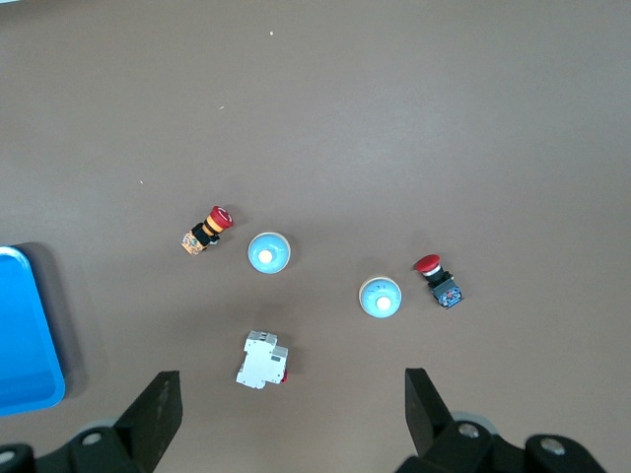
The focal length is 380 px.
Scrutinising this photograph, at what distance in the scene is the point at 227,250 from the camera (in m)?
0.590

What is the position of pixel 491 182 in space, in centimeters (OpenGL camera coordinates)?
(25.9, 8.2, -56.6)

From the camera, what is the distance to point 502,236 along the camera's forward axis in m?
0.577

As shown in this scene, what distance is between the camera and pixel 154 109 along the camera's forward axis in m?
0.562

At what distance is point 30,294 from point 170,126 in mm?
330

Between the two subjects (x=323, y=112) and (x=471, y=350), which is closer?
(x=323, y=112)

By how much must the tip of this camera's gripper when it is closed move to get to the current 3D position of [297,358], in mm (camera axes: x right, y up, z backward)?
(-22, -133, -449)

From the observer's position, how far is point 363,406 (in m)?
0.622

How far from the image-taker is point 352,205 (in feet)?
1.889

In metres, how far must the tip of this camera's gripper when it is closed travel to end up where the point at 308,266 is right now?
0.427

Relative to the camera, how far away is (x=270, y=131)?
563mm

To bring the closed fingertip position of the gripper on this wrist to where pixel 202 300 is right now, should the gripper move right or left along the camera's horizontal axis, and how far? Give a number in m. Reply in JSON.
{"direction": "left", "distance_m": 0.171}

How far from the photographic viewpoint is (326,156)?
0.566 m

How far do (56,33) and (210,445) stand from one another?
683 mm

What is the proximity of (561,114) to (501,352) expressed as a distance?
37.1cm

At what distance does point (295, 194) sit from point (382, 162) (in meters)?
0.138

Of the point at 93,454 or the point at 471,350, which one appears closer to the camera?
the point at 93,454

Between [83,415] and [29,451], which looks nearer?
[29,451]

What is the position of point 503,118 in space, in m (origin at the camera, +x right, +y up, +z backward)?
(0.270, 0.174, -0.552)

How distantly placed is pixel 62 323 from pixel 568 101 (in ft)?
2.784

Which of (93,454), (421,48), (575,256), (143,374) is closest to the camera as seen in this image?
(93,454)

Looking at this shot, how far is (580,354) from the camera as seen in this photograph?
23.62 inches

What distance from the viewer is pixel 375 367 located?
0.612m

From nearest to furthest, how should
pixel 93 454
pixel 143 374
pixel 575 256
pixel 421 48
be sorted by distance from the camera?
pixel 93 454
pixel 421 48
pixel 575 256
pixel 143 374

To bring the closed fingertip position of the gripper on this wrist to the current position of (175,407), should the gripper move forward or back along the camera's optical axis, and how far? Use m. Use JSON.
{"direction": "back", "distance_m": 0.019}

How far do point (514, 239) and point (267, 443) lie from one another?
0.517 metres

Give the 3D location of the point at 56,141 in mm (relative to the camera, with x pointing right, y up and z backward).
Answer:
(-395, 146, -572)
